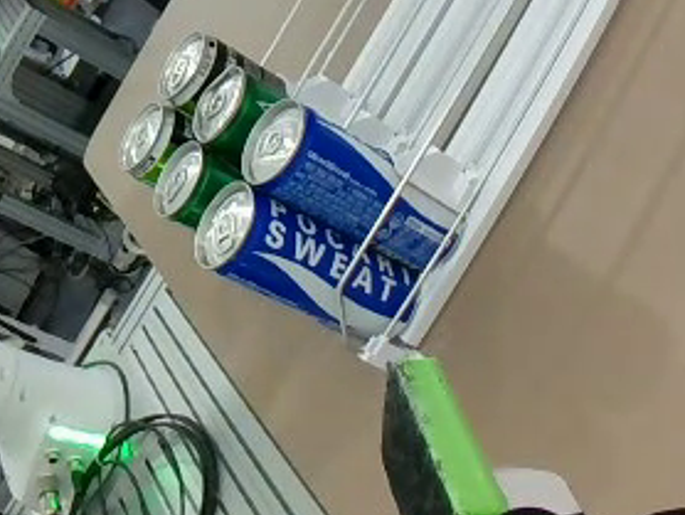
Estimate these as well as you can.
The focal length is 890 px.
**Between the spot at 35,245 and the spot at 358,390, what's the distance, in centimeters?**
around 288.9 cm

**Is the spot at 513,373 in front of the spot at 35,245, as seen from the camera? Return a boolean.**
true

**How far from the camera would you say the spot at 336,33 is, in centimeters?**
around 75.5 cm

